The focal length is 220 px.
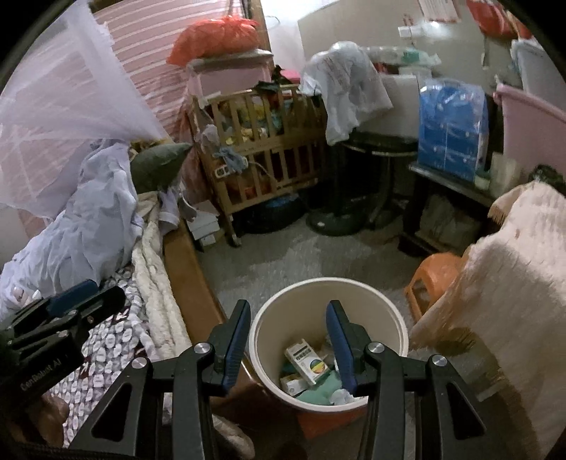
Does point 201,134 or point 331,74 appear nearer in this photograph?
point 331,74

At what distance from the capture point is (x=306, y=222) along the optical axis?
130.7 centimetres

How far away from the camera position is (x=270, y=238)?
4.049 ft

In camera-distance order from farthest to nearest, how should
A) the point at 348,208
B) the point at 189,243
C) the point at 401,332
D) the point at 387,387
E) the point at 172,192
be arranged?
the point at 348,208, the point at 172,192, the point at 189,243, the point at 401,332, the point at 387,387

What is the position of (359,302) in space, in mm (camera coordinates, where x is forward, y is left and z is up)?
(417, -152, -103)

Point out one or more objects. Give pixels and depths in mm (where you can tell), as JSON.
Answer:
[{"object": "white medicine box", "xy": [305, 359], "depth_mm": 431}, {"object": "orange stool", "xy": [437, 272], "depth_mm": 592}, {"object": "green scrap", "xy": [320, 391], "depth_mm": 392}, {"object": "fringed pink cover", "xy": [513, 269]}, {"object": "cream round trash bin", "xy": [382, 301], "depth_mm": 370}]

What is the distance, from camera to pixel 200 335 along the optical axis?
26.8 centimetres

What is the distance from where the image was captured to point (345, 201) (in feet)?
4.331

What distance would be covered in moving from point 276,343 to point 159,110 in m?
1.650

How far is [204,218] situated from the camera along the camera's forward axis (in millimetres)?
1175

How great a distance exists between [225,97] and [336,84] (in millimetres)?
506

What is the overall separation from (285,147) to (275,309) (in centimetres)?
96.0

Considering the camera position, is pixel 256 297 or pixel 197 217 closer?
pixel 256 297

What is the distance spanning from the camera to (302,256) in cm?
107.5

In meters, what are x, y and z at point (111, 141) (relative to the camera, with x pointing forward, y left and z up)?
(0.413, 0.489, 0.310)

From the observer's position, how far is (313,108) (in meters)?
1.041

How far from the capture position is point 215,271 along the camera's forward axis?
1070mm

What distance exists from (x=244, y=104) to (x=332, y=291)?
0.954m
